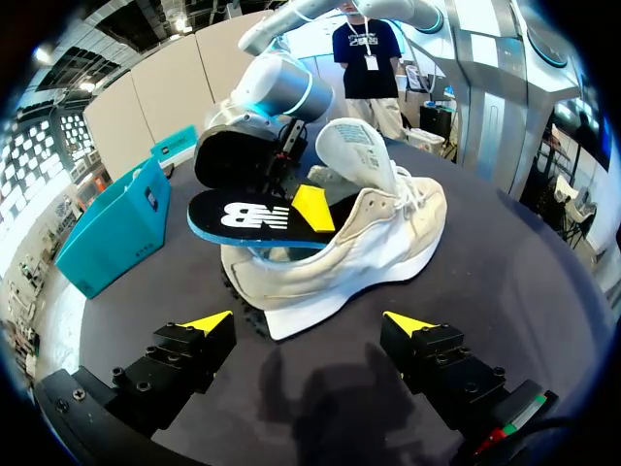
Compute the norm of the vector from the surface at (180,214) to the surface at (442,111). Report lengths in m.

Best guess: 2.62 m.

So how far away from us is the surface at (451,128) in this picture in m?

I'd estimate 1.76 m.

Which lies at the greater depth: the surface at (442,111) or the surface at (180,214)?

That would be the surface at (442,111).

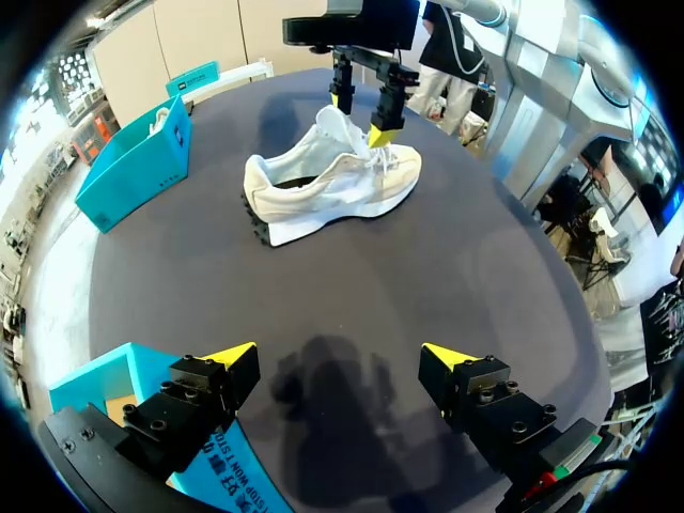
Compute the norm of the vector from the surface at (260,300) to the surface at (260,327). Report lengths in m.

Best guess: 0.04 m.

So how far away from us is the surface at (316,222) in this picture in m?

I'd estimate 0.31 m.

Which lies at the greater depth: the surface at (260,327) or the surface at (283,121)?

That would be the surface at (283,121).

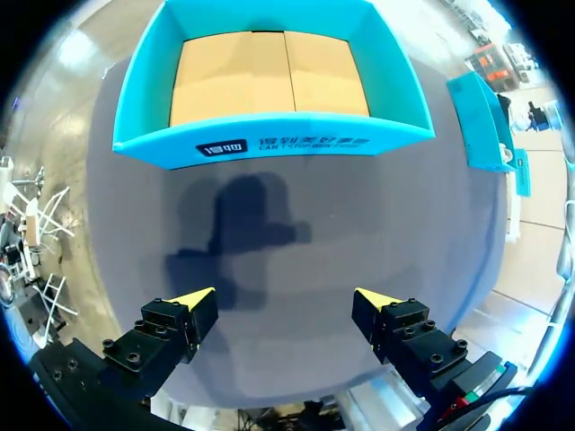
Compute the norm of the vector from the surface at (281,88) to the surface at (336,145). Report lengths in m.

Best guess: 0.15 m.

So how far away from us is the surface at (336,145) in this picture in m?

I'd estimate 0.24 m.

Which lies at the greater depth: the surface at (440,272) or the surface at (348,126)?

That would be the surface at (440,272).

